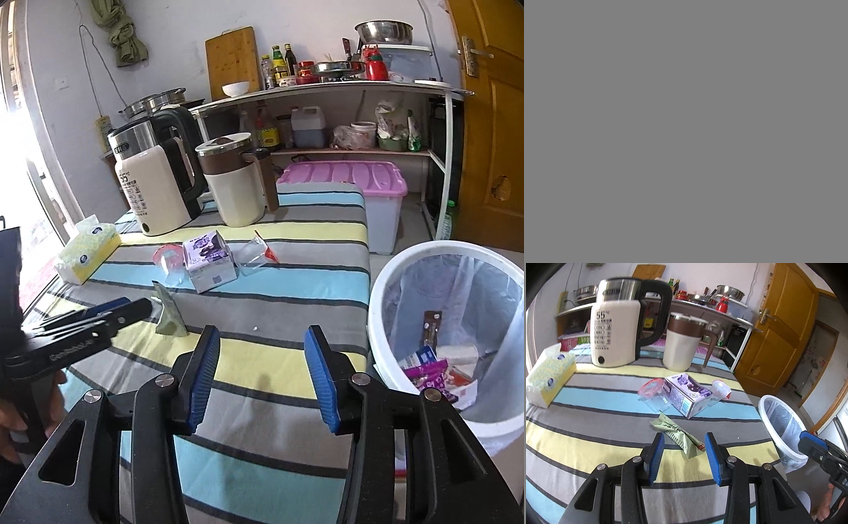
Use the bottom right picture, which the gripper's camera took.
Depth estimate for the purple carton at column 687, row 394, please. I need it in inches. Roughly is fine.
7
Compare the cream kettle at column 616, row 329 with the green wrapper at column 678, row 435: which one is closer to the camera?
green wrapper
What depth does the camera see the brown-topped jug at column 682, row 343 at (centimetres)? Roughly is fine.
24
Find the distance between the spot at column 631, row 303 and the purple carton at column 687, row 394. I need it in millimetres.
226
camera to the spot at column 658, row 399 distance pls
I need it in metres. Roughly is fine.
0.21
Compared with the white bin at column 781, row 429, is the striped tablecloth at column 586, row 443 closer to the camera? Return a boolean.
true
